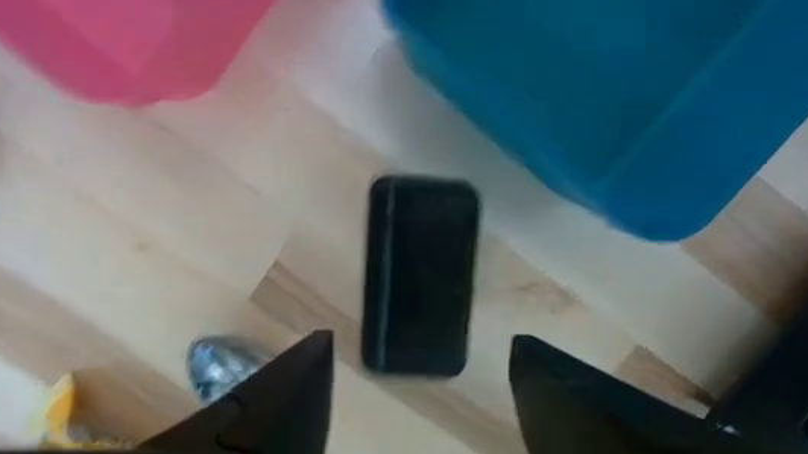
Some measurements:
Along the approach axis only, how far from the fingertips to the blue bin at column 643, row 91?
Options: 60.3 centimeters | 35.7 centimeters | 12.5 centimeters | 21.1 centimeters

12.5 centimeters

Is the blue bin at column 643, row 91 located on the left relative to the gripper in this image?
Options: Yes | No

No

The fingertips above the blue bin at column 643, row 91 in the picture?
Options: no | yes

no

